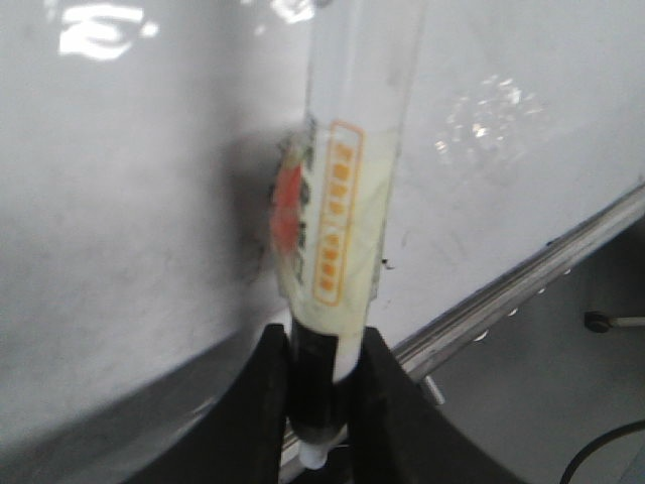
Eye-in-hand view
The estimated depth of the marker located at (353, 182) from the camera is 0.08 m.
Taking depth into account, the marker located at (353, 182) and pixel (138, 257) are 0.06 m apart.
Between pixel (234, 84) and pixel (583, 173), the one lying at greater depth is pixel (583, 173).
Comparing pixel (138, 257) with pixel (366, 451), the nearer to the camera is pixel (366, 451).
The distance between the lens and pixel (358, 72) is 0.07 m.
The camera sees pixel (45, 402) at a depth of 0.11 m.
